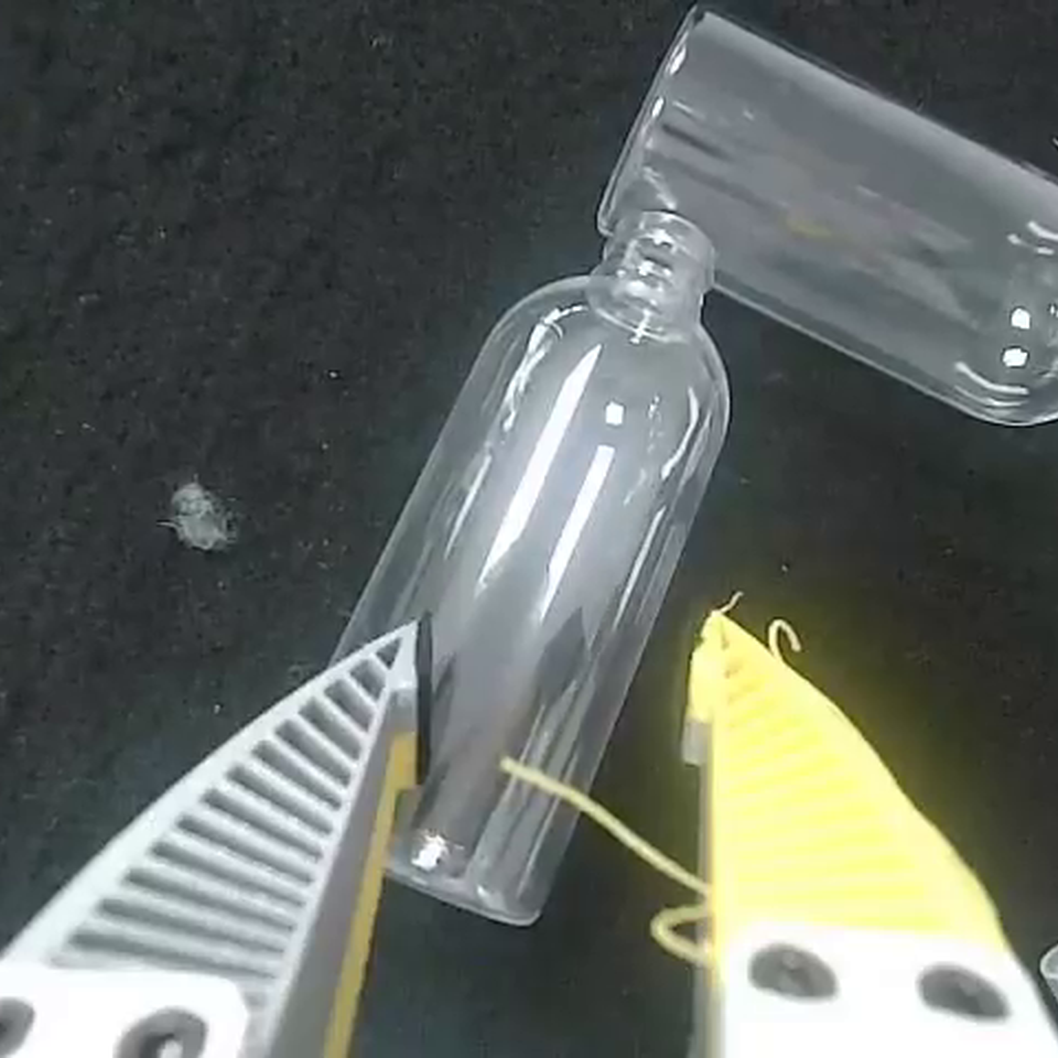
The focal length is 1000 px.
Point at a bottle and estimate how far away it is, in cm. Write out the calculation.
Position in the image: (549, 512)
Opposite edges: (401, 877), (662, 215)
Size in the image = √((662 - 401)² + (877 - 215)²) = 712 px
Actual size ≈ 10.9 cm
Depth = focal length × actual size / size in the image = 1000 × 10.9 / 712 = 15.3 cm
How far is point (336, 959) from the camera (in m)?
0.09
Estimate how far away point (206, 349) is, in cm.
17.8
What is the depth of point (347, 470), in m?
0.18
